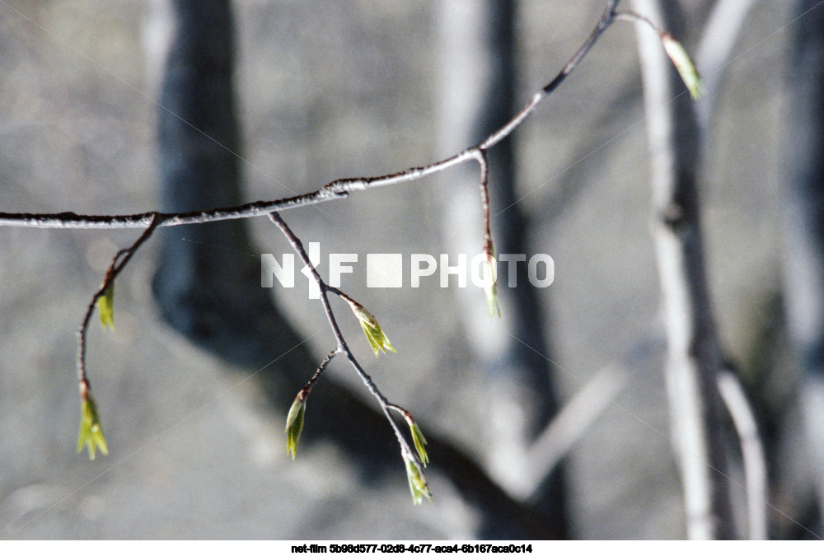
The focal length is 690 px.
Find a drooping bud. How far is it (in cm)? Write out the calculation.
Location: (295, 422)
Opposite edges: (292, 458), (301, 390)
Apparent size = √((301 − 292)² + (458 − 390)²) = 69 px
Real size ≈ 2.1 cm
Distance from the camera = focal length × real size ÷ apparent size = 690 × 2.1 ÷ 69 = 21.0 cm
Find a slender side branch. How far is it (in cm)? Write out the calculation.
Location: (367, 380)
Opposite edges: (276, 212), (427, 497)
Apparent size = √((427 − 276)² + (497 − 212)²) = 323 px
Real size ≈ 9.7 cm
Distance from the camera = focal length × real size ÷ apparent size = 690 × 9.7 ÷ 323 = 20.7 cm
